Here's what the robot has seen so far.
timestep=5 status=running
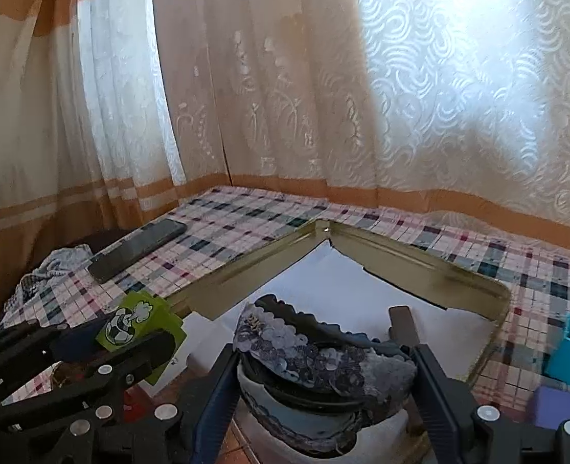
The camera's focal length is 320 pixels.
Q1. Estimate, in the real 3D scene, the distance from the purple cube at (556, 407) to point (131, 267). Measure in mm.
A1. Somewhere around 469 millimetres.

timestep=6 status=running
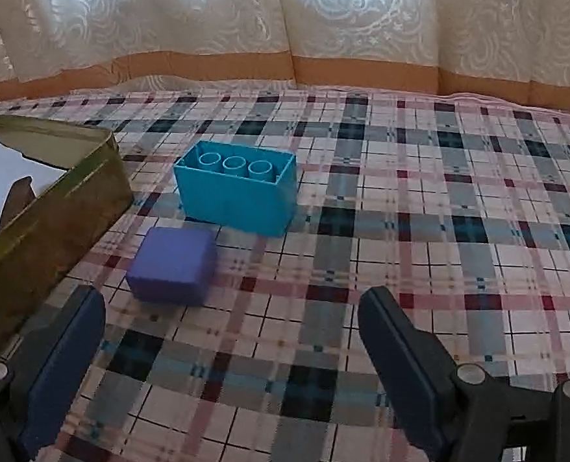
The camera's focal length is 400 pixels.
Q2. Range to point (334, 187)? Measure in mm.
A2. Depth: 264 millimetres.

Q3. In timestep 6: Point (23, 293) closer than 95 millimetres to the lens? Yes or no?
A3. No.

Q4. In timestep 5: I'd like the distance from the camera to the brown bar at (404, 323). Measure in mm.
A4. 196 millimetres or so.

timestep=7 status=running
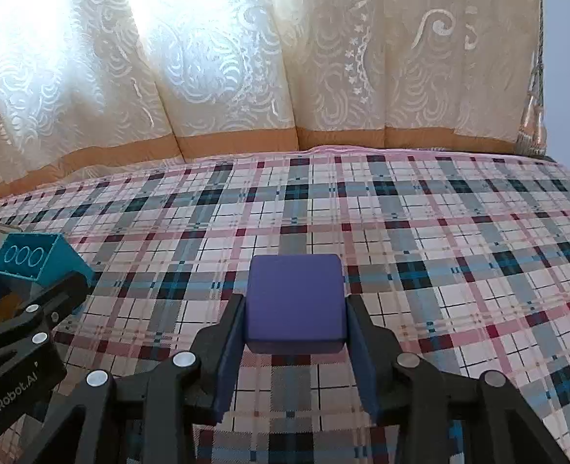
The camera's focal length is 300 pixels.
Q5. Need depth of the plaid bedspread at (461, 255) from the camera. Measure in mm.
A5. Around 196 millimetres.

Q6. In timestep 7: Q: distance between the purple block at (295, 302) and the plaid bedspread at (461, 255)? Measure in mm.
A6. They're about 154 millimetres apart.

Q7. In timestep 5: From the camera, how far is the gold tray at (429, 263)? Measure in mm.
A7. Looks like 232 millimetres.

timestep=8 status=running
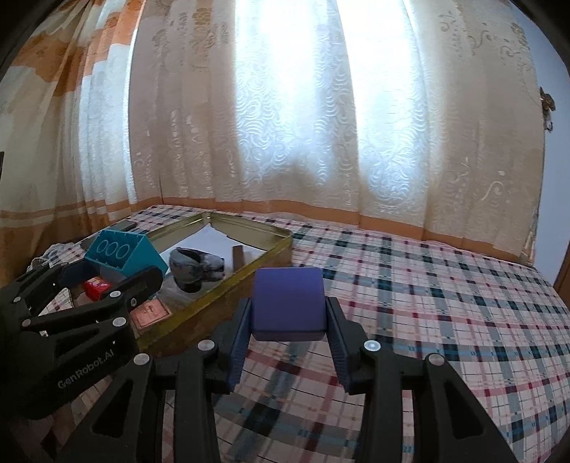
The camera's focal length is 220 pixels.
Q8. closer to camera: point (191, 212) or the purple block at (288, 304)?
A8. That would be the purple block at (288, 304).

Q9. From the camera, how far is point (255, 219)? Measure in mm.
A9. Point (255, 219) sits about 511 millimetres away.

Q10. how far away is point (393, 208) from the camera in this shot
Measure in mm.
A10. Depth: 418 millimetres.

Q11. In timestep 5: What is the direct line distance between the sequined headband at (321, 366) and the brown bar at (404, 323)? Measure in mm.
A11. My estimate is 124 millimetres.

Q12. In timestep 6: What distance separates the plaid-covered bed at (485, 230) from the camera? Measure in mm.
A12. Roughly 225 millimetres.

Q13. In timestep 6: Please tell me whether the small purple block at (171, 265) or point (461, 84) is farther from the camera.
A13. I think point (461, 84).

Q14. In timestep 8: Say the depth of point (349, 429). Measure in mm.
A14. Approximately 108 millimetres.

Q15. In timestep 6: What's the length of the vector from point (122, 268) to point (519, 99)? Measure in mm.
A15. Looks like 390 millimetres.

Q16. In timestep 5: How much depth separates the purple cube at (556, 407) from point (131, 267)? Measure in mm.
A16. 279 millimetres.

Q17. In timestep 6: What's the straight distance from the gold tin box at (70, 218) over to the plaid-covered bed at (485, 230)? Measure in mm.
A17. approx 248 millimetres

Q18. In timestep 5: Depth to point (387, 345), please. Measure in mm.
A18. Depth: 98 millimetres.

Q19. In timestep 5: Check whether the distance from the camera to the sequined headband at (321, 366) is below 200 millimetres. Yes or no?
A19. Yes.

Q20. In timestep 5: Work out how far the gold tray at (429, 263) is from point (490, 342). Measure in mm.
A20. It's about 97 millimetres.

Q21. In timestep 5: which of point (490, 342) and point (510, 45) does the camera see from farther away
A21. My answer is point (510, 45).

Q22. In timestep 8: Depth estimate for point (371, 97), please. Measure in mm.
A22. Point (371, 97) sits about 347 millimetres away.

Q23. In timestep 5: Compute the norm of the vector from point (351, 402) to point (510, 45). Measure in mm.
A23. 362 millimetres

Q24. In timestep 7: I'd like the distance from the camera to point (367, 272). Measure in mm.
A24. Approximately 196 millimetres.

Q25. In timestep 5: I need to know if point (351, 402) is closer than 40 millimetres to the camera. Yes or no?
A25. No.

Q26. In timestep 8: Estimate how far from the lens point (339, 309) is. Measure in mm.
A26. Estimated at 101 millimetres.

